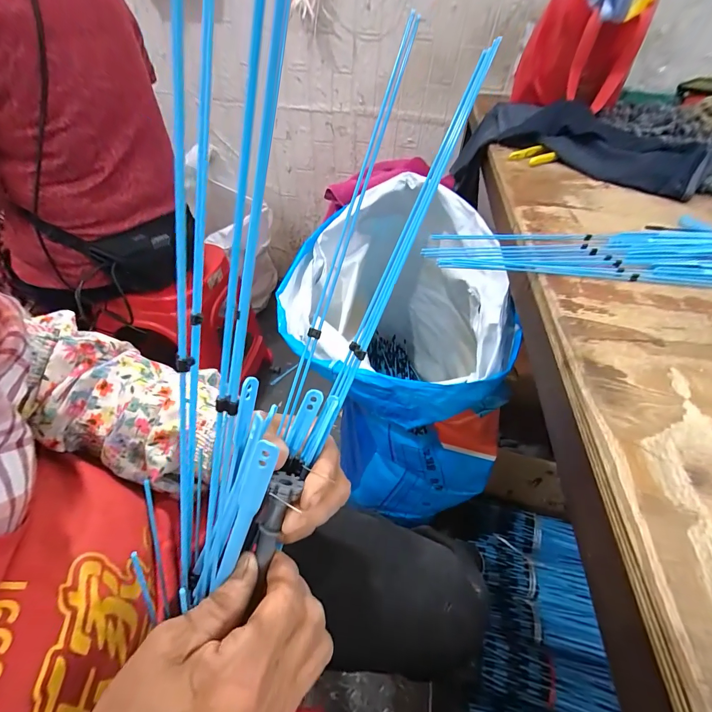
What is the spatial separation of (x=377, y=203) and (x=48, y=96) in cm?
54.3

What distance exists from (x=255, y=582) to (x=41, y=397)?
0.23m

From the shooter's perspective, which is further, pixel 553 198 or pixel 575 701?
pixel 575 701

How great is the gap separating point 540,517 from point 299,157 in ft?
4.72

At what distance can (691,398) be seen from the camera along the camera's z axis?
0.24m

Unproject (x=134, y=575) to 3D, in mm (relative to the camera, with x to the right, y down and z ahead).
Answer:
(-154, 153, 242)

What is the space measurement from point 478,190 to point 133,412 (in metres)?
0.77

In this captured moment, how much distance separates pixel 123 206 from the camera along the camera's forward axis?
0.68 meters

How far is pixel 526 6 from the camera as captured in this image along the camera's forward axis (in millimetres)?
1032

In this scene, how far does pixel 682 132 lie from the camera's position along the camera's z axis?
0.73 meters

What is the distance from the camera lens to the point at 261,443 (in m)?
0.16

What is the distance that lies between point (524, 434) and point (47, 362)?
3.522 ft

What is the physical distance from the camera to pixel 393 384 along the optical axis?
0.45 m

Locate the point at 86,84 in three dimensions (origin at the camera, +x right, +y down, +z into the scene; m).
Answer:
(-0.434, -0.437, 0.561)

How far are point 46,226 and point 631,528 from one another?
905mm

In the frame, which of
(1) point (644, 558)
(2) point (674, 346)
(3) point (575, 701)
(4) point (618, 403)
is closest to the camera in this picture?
(1) point (644, 558)

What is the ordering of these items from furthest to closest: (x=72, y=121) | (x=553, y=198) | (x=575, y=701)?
(x=575, y=701)
(x=72, y=121)
(x=553, y=198)

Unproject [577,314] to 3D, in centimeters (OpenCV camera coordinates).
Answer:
(19.2, -3.6, 30.3)

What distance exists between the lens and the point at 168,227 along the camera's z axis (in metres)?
0.75

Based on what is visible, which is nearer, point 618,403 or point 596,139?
point 618,403

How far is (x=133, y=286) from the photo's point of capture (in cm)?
74.7

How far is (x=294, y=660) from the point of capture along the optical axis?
0.17m

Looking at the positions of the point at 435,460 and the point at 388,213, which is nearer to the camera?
the point at 435,460
